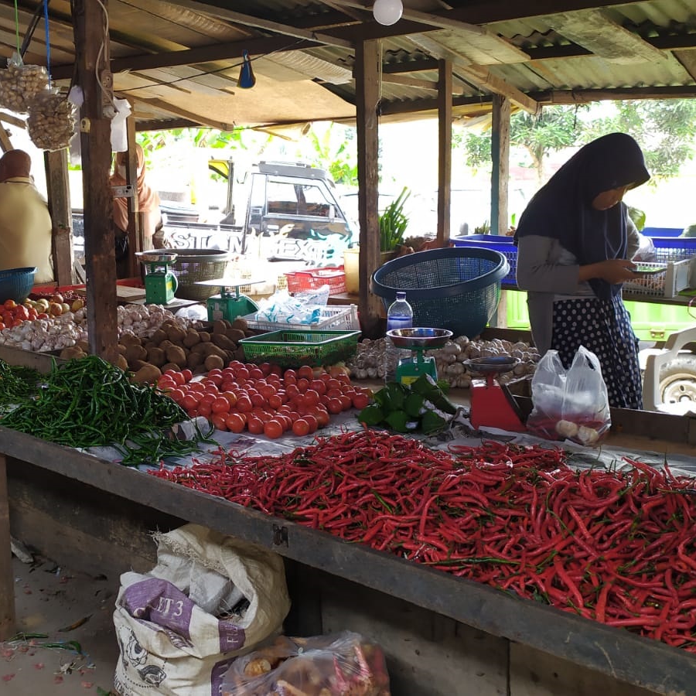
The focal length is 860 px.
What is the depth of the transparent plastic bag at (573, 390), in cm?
297.1
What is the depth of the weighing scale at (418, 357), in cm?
359.8
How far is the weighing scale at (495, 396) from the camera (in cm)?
316.0
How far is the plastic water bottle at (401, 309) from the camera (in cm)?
446.9
